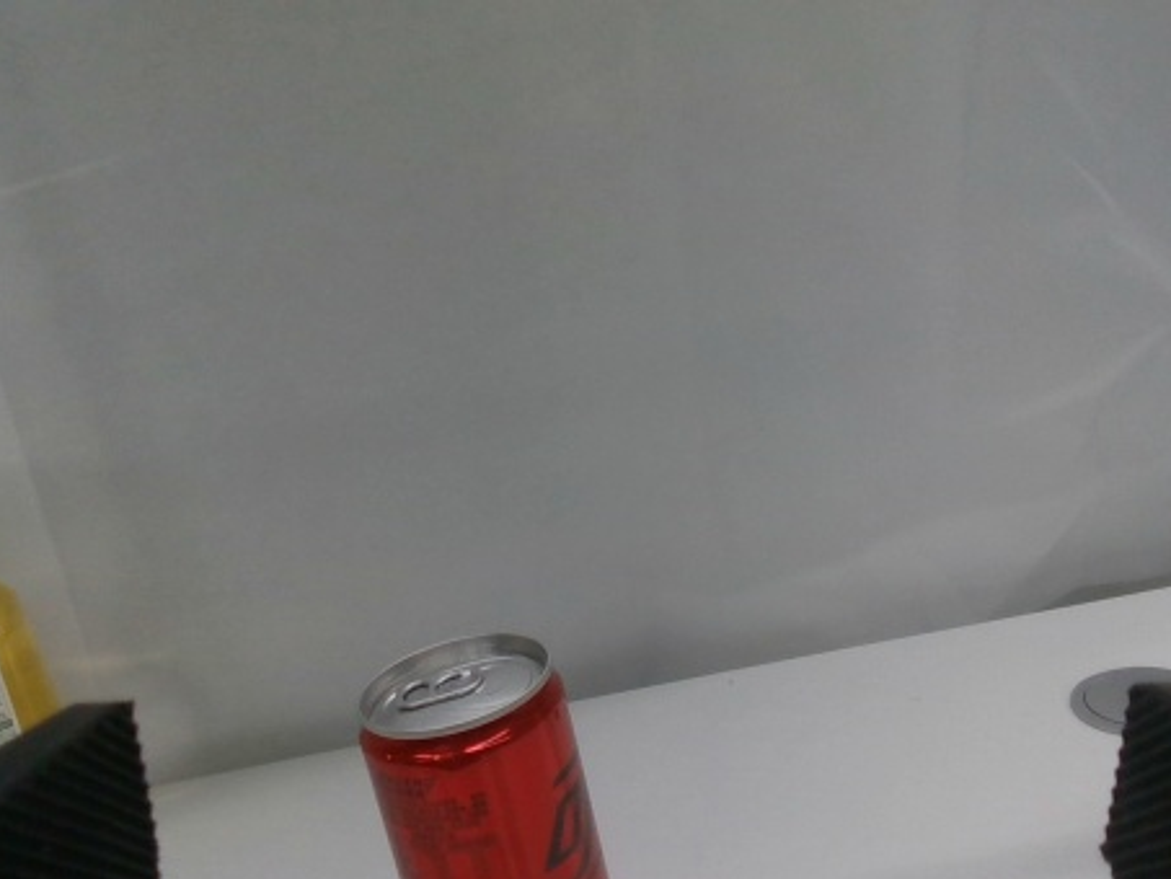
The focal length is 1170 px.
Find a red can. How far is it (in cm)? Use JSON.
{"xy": [466, 738], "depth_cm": 29.4}
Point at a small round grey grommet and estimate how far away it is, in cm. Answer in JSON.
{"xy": [1102, 688], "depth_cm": 52.8}
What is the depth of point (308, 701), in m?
0.635
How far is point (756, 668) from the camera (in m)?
0.615
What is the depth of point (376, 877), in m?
0.505
